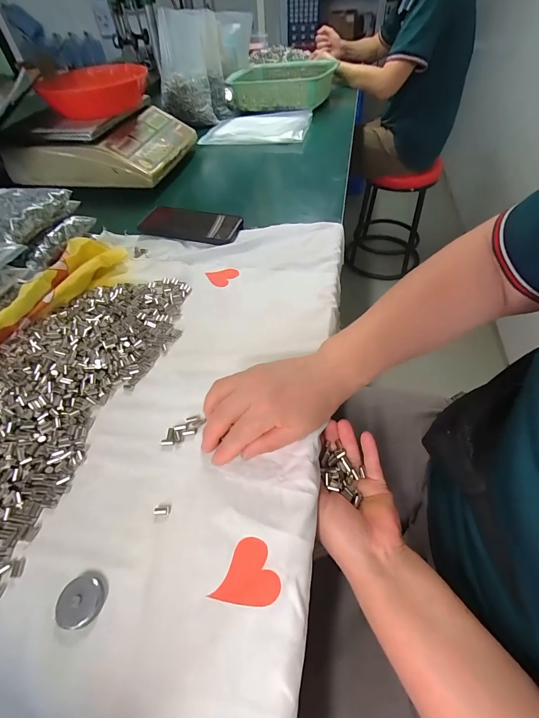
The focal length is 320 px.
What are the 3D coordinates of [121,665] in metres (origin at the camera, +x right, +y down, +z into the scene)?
(-0.093, 0.194, 0.203)

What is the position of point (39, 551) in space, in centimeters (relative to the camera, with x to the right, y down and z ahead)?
(-17.8, 14.9, 24.8)

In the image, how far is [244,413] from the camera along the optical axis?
261mm

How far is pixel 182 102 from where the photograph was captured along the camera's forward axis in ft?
2.753

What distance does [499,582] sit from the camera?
9.68 inches

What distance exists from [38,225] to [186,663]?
1.642ft

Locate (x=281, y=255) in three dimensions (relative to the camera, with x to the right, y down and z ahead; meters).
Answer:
(0.017, -0.150, 0.466)

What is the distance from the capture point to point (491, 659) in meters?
0.198

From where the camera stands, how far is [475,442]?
0.288m

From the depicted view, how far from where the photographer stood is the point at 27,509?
26.6 centimetres

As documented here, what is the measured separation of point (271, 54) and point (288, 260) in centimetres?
135.0

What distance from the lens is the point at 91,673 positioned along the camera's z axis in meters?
0.200

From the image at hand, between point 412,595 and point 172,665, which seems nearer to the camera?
point 172,665

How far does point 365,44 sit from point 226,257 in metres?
1.325

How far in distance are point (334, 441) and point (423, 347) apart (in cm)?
12.5

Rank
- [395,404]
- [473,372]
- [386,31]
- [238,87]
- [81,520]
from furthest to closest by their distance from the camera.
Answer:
[386,31]
[238,87]
[473,372]
[395,404]
[81,520]

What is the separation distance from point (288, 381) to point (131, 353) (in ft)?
0.662

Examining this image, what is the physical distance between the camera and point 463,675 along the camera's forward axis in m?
0.190

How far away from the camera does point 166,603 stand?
224 mm

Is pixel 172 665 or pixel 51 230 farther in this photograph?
pixel 51 230

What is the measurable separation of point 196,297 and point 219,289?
33 mm

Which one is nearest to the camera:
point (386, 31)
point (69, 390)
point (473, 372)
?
point (69, 390)

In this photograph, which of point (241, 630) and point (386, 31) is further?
point (386, 31)
